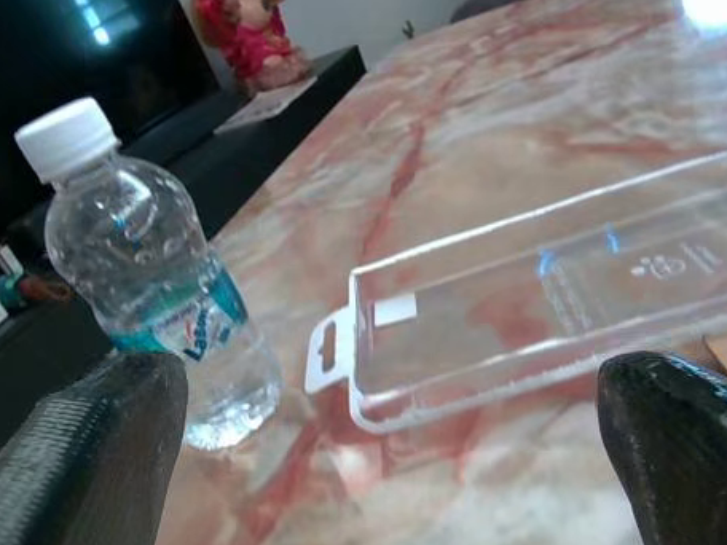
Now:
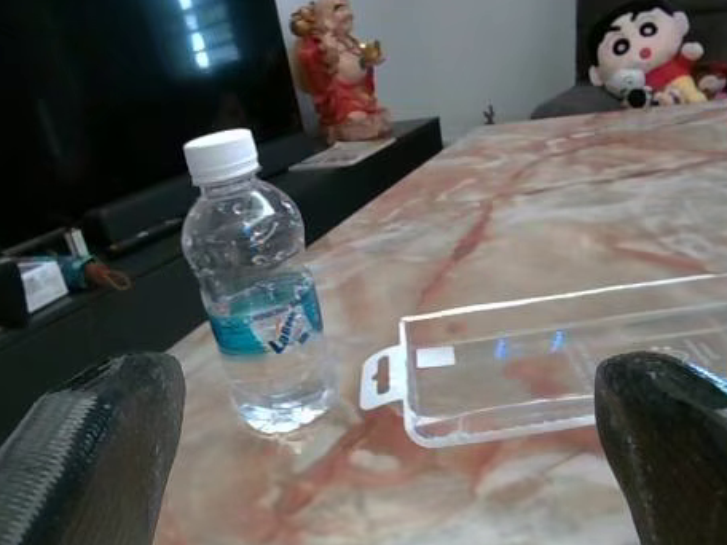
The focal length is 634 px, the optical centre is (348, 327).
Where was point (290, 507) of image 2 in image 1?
[251, 541]
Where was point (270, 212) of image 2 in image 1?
[146, 195]
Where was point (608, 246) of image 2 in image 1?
[557, 145]
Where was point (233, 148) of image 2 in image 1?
[73, 127]
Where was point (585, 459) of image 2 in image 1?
[582, 411]
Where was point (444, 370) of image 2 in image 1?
[403, 326]
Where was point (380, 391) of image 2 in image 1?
[325, 369]
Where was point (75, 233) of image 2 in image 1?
[3, 249]
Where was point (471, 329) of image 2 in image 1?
[422, 274]
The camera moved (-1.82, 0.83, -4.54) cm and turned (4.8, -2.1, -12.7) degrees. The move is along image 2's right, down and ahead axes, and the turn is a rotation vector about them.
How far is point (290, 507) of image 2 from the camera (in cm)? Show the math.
Match in image 1: (251, 541)
Lens distortion: small
Corrected for the turn = (251, 541) rotated by (-4.8, 2.1, 12.7) degrees = (220, 575)
Disparity in x = 220 - 290 = -70 px
Pixels from centre = 220 - 348 = -128 px
Depth = (focal length · move right - pixels from centre · move ahead) / disparity = (634 · (-1.82) - (-128) · (-4.54)) / (-70) = (-1153.88 - 581.12) / (-70) = -1735 / (-70) = 24.8 cm
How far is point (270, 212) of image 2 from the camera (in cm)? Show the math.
Match in image 1: (146, 195)
Lens distortion: small
Corrected for the turn = (146, 195) rotated by (-4.8, 2.1, 12.7) degrees = (201, 213)
Disparity in x = 201 - 270 = -69 px
Pixels from centre = 201 - 348 = -147 px
Depth = (focal length · move right - pixels from centre · move ahead) / disparity = (634 · (-1.82) - (-147) · (-4.54)) / (-69) = (-1153.88 - 667.38) / (-69) = -1821.26 / (-69) = 26.4 cm
